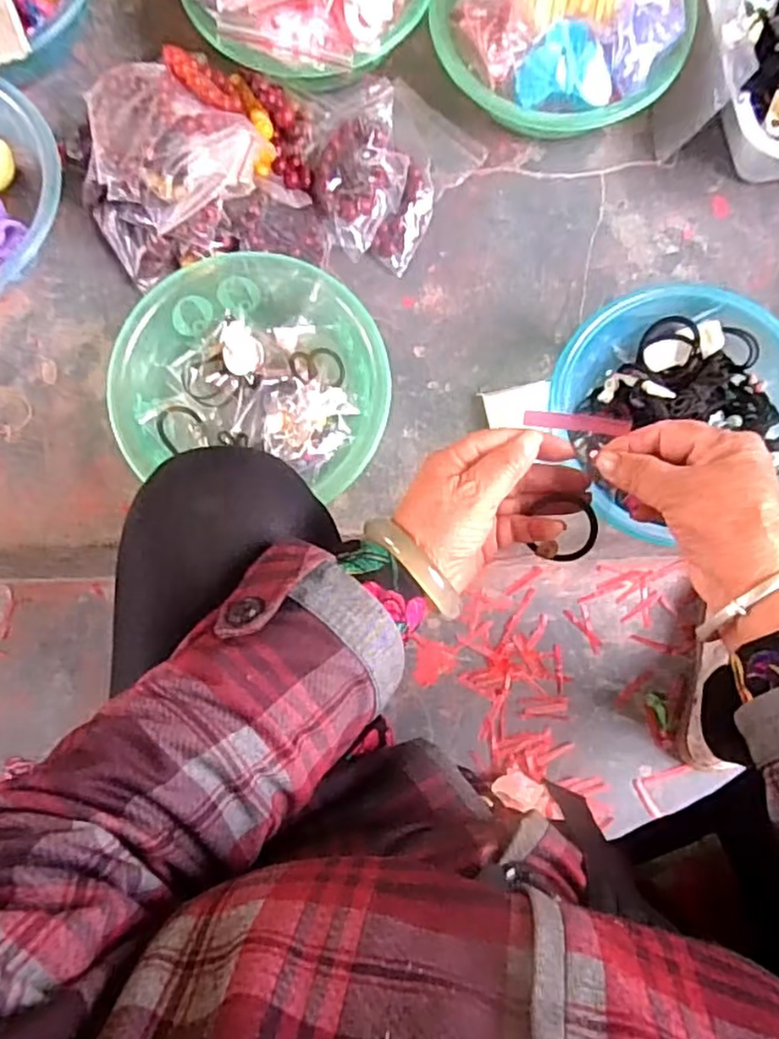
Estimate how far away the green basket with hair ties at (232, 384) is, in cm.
61.2
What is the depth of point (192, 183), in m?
0.561
